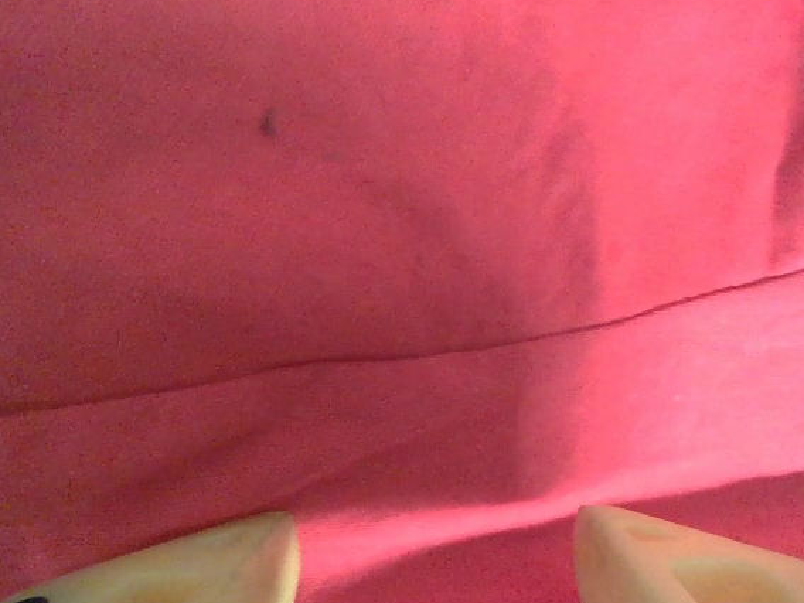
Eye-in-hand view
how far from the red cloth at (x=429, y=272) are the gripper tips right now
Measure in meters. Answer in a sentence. From the end effector fingertips to the red cloth at (x=429, y=272) it is 0.044 m.
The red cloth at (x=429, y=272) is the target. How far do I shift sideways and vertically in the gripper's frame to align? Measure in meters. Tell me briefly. Shift 0.001 m left and 0.042 m up.
